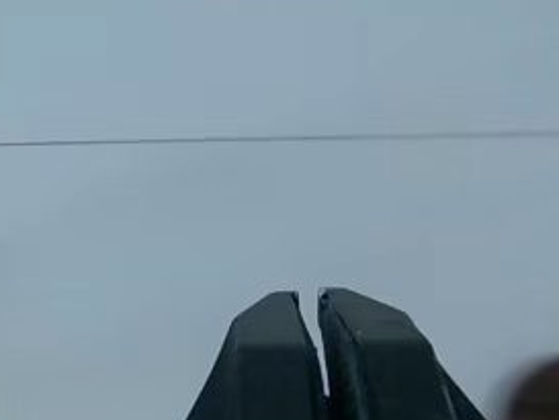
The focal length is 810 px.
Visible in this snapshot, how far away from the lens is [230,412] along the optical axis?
2.79 inches

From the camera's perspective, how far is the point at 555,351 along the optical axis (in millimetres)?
212

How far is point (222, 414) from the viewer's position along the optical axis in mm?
72

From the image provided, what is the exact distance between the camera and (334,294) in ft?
0.298
